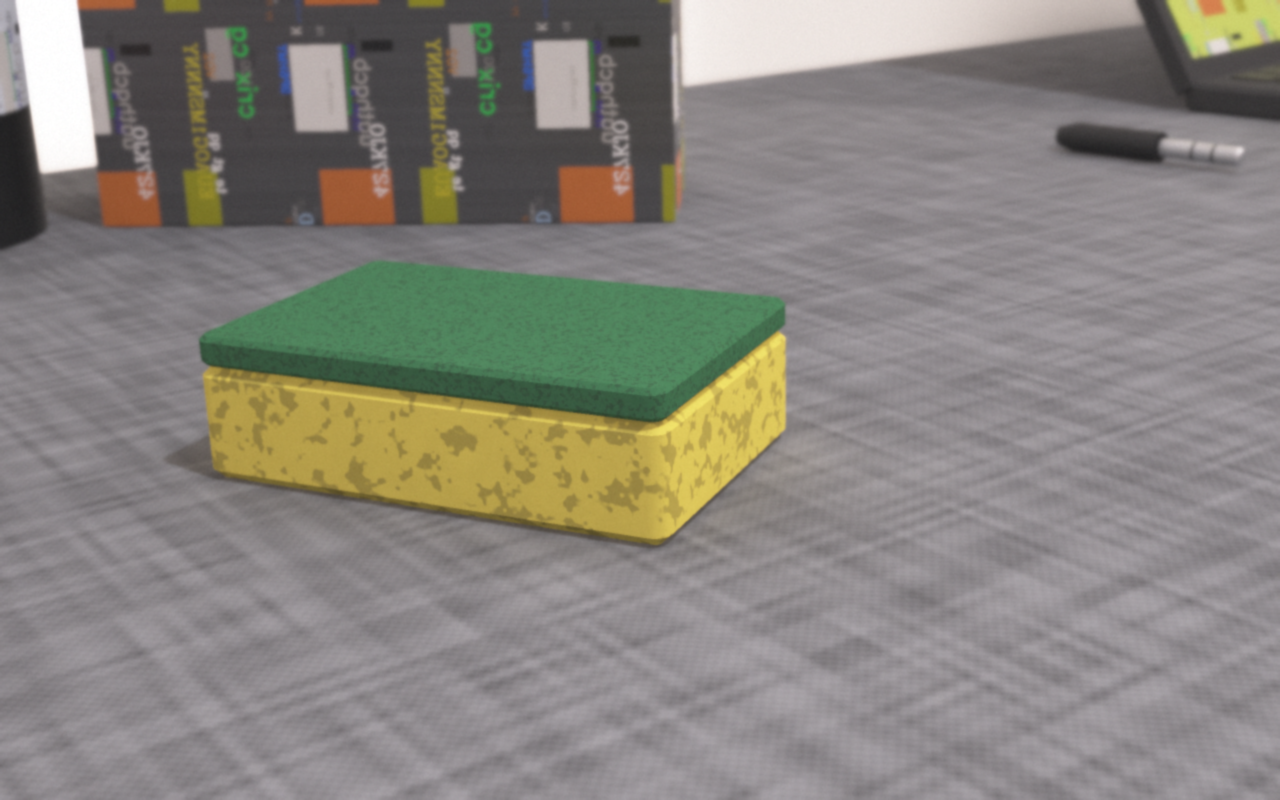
Which is the closer of the two, the sponge seen at (501, 395) or the spot at pixel (1155, 81)?
Answer:
the sponge seen at (501, 395)
Pick the nearer of the plug seen at (1141, 145) and the spot at pixel (365, 371).
Answer:
the spot at pixel (365, 371)
More than 40 inches between the camera and the spot at pixel (450, 59)?
Answer:
no
Tell me how far into the scene the spot at pixel (646, 134) sits, measured from the camera.
Answer:
approx. 20.3 inches
